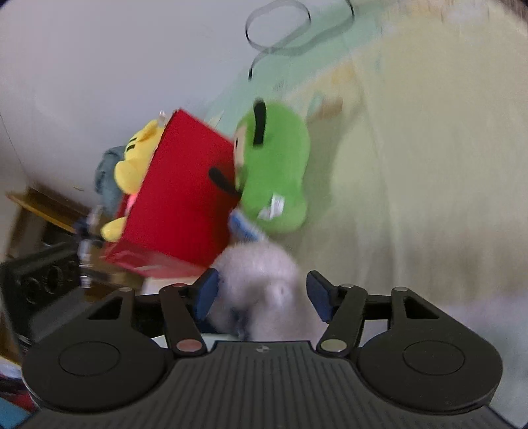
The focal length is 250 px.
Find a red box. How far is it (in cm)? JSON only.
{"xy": [175, 233], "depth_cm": 26.7}
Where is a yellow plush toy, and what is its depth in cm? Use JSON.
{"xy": [129, 173], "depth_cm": 25.6}
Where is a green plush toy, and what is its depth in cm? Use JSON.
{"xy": [272, 139], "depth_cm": 20.9}
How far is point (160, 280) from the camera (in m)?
0.450
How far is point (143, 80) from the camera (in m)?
0.685
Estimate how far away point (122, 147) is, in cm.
85.7
